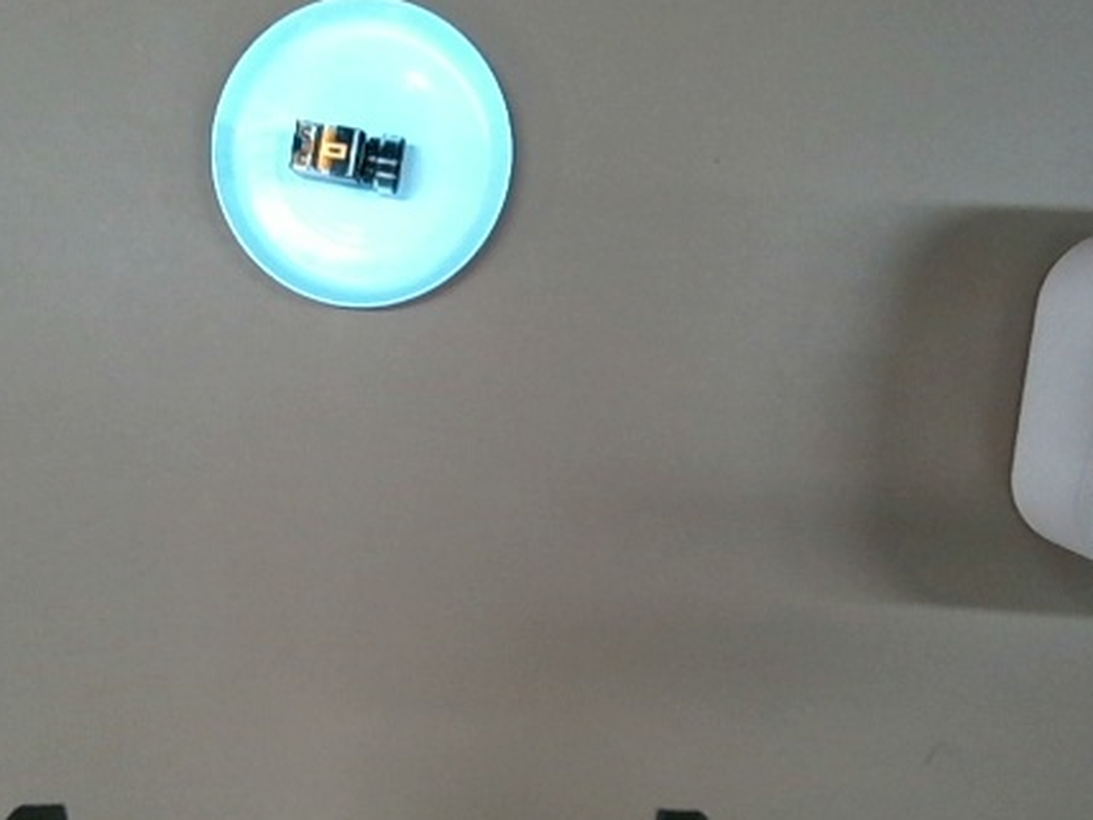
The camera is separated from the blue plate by 0.607 m.
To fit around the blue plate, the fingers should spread 0.184 m.
